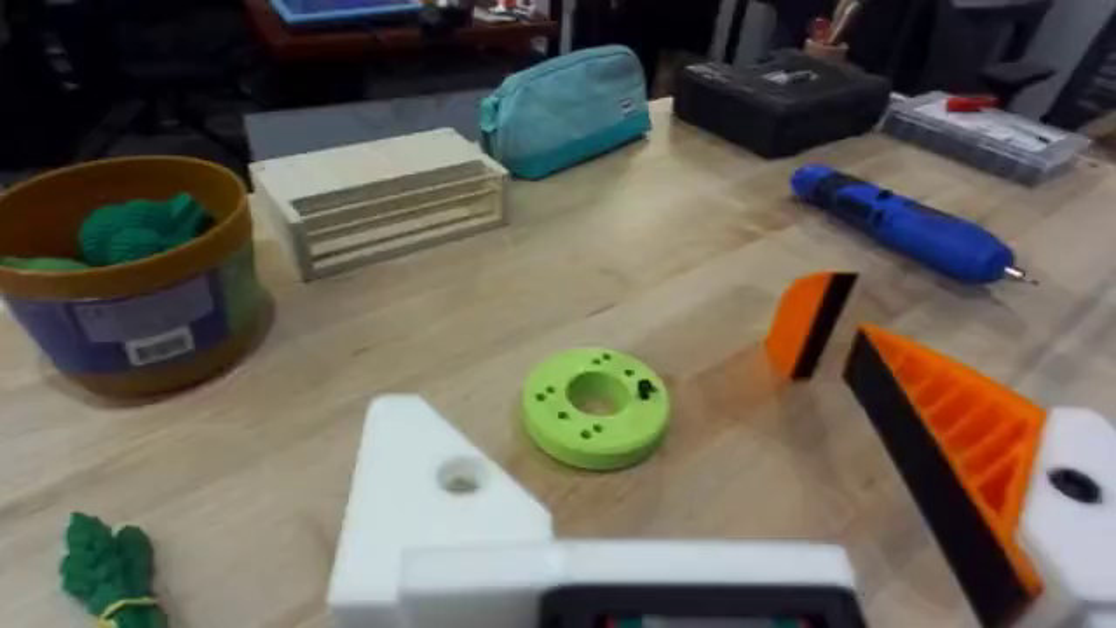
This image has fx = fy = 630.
- deeper of the blue screwdriver and the bucket: The blue screwdriver.
- depth of the vegetable: 27.3 centimeters.
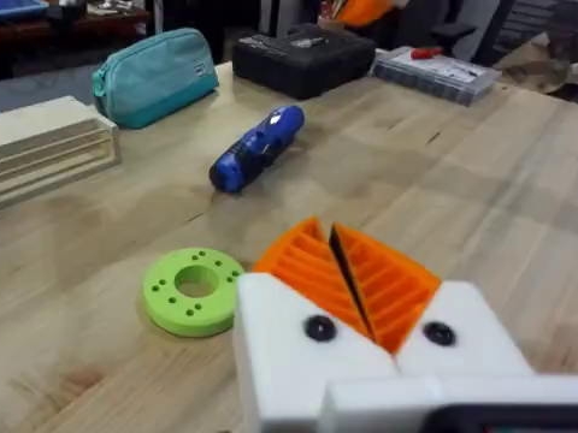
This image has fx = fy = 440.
- depth of the blue screwdriver: 51.7 centimeters.
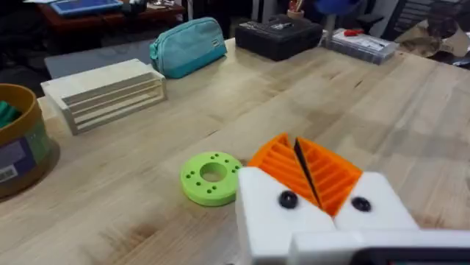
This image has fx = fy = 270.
- depth of the teal pouch: 63.2 centimeters.
